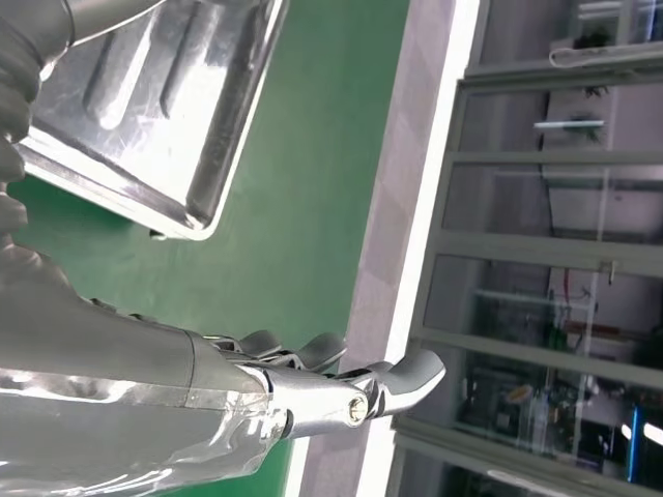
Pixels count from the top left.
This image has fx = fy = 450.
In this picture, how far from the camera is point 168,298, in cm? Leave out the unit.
41.1
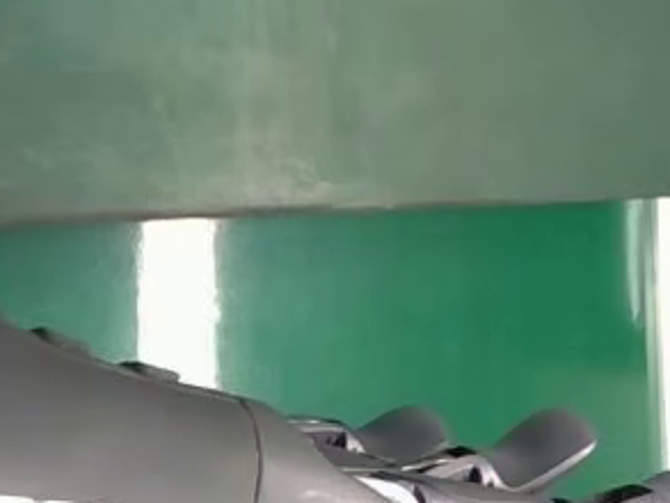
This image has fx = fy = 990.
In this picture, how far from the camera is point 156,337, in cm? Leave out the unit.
42.8
